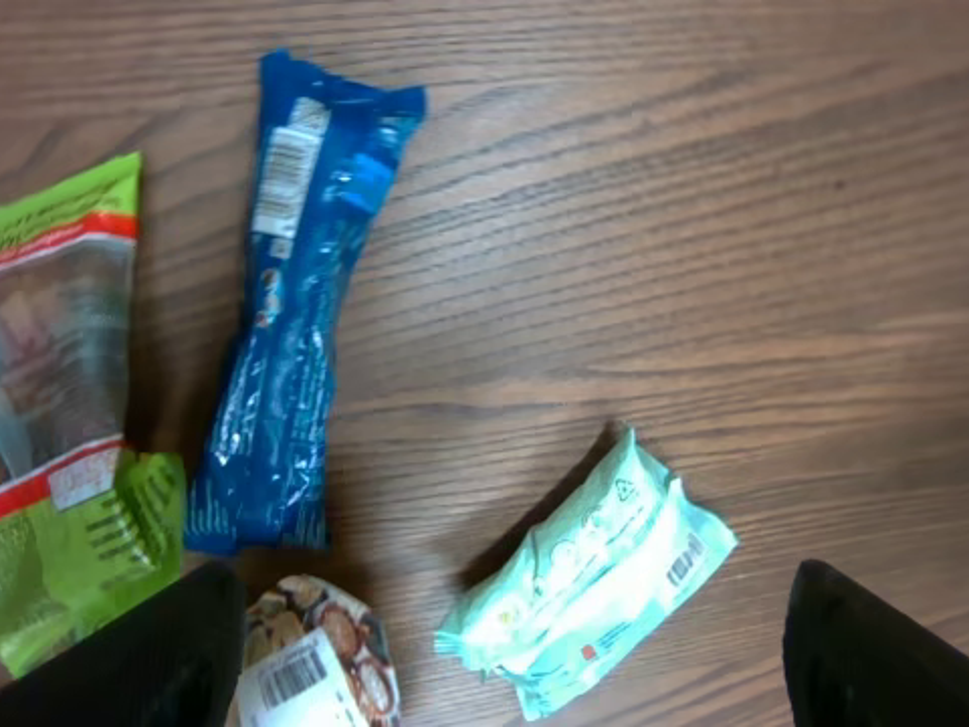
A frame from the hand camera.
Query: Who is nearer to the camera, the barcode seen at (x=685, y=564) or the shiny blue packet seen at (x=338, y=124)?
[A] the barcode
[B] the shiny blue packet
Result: B
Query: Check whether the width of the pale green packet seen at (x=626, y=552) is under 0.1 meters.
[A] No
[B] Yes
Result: B
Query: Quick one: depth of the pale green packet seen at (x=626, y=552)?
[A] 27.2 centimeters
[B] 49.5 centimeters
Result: A
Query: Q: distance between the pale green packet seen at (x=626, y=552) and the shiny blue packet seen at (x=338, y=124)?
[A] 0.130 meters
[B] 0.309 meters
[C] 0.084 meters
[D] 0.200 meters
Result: D
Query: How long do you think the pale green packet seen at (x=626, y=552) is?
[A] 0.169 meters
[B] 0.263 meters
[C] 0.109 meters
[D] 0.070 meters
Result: C
